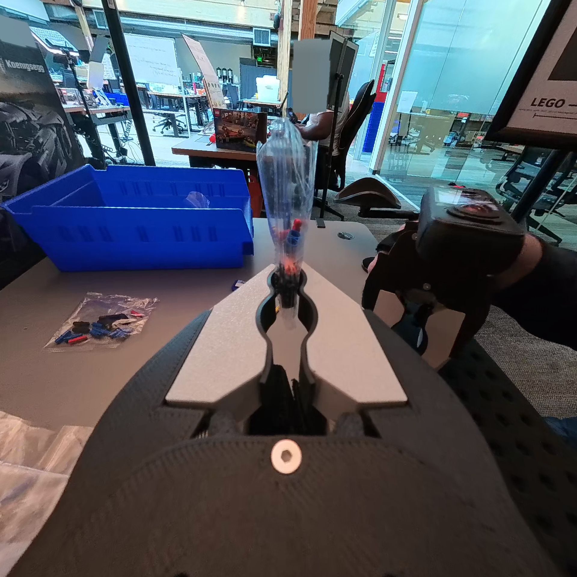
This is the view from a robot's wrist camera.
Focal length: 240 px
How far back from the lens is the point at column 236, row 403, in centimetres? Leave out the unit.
6.6
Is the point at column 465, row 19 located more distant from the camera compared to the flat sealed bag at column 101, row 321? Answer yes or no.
Yes
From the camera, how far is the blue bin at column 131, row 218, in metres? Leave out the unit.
0.311
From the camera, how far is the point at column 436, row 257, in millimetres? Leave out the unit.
129
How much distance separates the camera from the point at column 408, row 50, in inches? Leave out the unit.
120.4
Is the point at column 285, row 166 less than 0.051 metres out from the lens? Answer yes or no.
No
